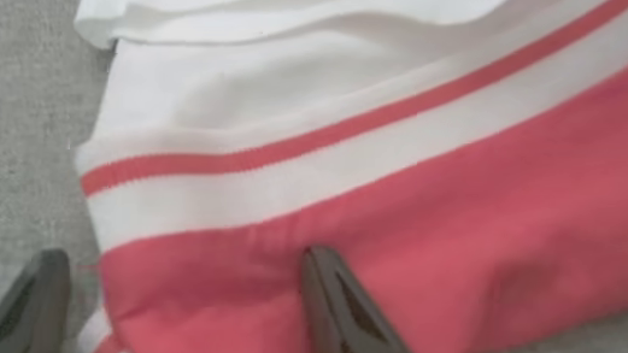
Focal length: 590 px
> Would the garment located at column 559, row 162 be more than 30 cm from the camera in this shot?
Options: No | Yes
No
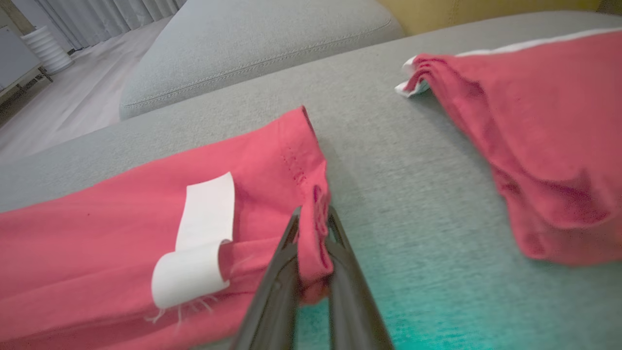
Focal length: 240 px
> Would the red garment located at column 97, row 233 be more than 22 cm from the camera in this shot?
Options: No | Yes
No
